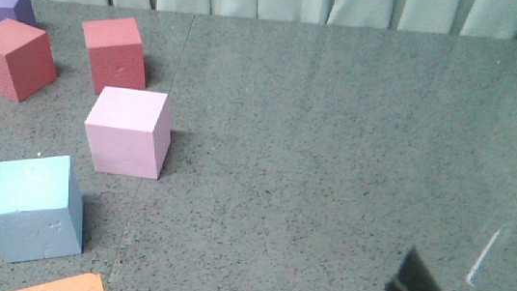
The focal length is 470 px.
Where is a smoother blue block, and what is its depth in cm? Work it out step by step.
Location: (35, 208)
Edges: (27, 158), (38, 259)
Span in the image = √((38 − 27)² + (259 − 158)²) = 102 px
True span ≈ 8.3 cm
Distance = focal length × true span ÷ span in the image = 470 × 8.3 ÷ 102 = 38.2 cm
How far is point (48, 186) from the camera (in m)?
0.370
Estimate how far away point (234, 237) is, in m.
0.414
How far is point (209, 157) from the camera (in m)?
0.485
